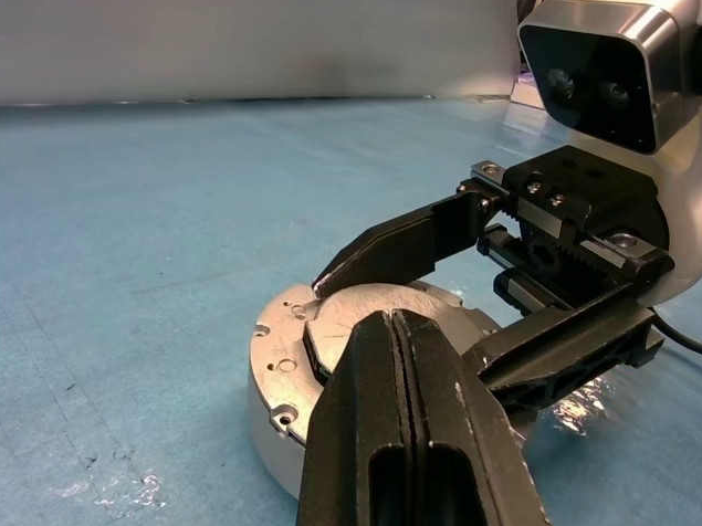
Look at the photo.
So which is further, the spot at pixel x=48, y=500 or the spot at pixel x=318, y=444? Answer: spot at pixel x=48, y=500
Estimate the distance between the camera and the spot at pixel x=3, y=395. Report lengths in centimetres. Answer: 14.6
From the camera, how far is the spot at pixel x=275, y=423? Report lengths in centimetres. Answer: 11.5
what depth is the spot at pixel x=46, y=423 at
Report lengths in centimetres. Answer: 13.9
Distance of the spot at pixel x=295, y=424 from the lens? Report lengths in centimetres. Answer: 11.3
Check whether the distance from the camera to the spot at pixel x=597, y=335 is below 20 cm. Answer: Yep
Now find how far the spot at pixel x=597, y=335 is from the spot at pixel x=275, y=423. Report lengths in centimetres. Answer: 8.7
